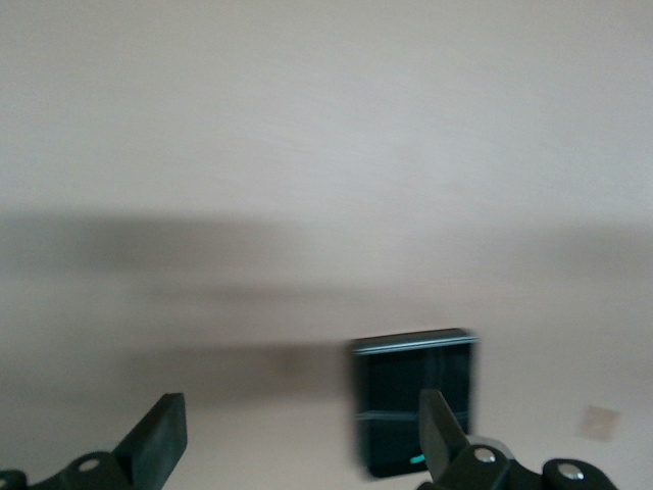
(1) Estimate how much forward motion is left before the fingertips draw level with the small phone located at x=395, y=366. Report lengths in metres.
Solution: 0.072
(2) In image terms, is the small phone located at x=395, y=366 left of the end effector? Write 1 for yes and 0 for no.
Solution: 0
